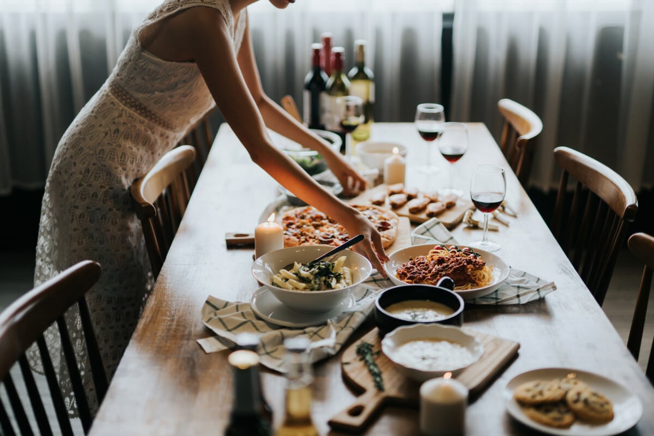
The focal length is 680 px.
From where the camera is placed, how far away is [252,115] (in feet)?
5.25

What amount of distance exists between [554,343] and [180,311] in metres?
0.70

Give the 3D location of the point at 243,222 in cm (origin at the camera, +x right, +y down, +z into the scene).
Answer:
(-22, 1, 184)

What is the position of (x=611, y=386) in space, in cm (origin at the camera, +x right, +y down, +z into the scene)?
(43, 26, 104)

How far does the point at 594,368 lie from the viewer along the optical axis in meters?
1.12

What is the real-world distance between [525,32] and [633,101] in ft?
2.26

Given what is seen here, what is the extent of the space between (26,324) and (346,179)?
1.15m

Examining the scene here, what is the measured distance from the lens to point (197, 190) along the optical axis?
2104 mm

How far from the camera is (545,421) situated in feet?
3.15

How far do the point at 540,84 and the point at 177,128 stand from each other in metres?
2.36

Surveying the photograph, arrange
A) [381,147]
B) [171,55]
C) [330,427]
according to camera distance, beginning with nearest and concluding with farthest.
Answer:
[330,427] → [171,55] → [381,147]

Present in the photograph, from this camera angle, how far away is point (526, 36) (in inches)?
141

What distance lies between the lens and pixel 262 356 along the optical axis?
45.9 inches

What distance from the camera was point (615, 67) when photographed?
3656 mm

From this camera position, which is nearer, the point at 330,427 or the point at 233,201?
the point at 330,427

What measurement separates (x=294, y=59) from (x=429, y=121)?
1.69 m

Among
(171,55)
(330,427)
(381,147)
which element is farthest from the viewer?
(381,147)

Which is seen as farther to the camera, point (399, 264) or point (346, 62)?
point (346, 62)

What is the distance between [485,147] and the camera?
2518 millimetres

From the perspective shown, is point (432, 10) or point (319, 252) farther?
point (432, 10)

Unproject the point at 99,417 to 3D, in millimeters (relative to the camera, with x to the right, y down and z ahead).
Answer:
(-338, 296, 1014)

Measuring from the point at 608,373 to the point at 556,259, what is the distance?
0.49m

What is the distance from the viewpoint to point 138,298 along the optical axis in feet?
6.14
